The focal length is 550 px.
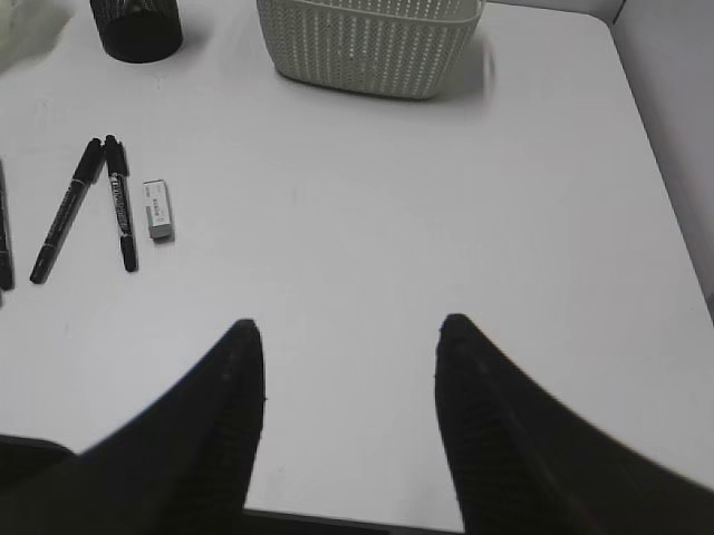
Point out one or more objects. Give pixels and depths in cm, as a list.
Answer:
- pen holder (140, 27): 50.4 cm
- eraser (160, 211): 39.6 cm
- basket (374, 46): 46.3 cm

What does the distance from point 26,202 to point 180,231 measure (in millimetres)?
117

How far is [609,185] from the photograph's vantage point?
46.3cm

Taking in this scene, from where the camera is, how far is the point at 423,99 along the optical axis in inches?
20.27

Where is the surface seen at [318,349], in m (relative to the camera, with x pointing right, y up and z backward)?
(-0.026, -0.066, -0.353)

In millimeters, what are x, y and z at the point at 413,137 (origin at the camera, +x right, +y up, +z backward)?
(48, 97, -482)

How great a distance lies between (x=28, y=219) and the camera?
39.9 cm

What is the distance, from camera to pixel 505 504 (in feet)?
0.26

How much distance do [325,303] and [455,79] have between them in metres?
0.28

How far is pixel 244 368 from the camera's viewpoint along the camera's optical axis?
0.324ft

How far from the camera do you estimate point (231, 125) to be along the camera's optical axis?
1.557ft

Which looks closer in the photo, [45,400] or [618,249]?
[45,400]

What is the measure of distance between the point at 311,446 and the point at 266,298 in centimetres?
10.4

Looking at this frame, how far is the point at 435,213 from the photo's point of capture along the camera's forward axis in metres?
0.43

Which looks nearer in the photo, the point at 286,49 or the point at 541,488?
the point at 541,488

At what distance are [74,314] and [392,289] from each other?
20.9 centimetres

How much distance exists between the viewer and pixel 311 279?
38.5 centimetres

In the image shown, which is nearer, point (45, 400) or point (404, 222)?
point (45, 400)
